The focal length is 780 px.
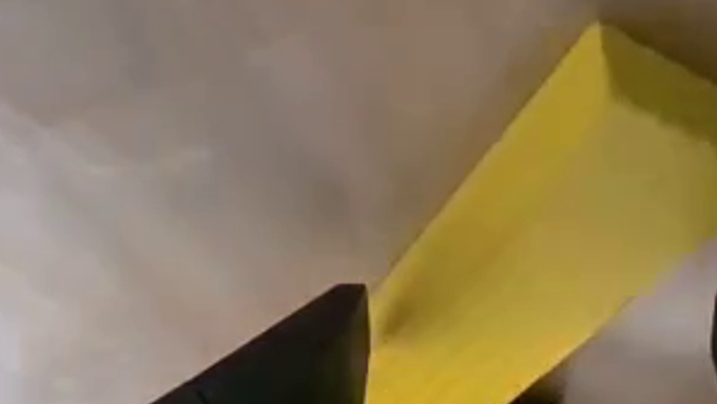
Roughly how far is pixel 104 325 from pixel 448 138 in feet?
0.233

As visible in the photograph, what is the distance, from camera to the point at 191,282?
0.405 ft

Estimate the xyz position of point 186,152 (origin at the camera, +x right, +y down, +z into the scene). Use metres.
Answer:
(-0.021, -0.006, 0.103)

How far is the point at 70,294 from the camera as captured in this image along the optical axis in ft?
0.423

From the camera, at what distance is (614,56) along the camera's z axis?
7.9 cm

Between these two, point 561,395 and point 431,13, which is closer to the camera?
point 431,13

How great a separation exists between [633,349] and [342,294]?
53 mm

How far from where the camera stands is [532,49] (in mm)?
85

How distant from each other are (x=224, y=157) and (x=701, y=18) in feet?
0.197

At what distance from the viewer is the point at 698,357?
12.4 centimetres

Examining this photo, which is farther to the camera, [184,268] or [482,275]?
[184,268]

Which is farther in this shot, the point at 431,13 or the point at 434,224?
the point at 434,224

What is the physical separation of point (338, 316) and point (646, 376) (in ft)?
0.211

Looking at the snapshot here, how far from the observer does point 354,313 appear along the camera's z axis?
0.320 ft

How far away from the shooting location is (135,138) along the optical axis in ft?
0.335

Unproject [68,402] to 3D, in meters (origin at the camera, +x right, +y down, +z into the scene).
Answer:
(-0.054, 0.038, 0.156)

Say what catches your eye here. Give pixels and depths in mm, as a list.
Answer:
- yellow bar (566,227): 89 mm

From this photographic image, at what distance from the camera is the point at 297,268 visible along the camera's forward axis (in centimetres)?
11.8
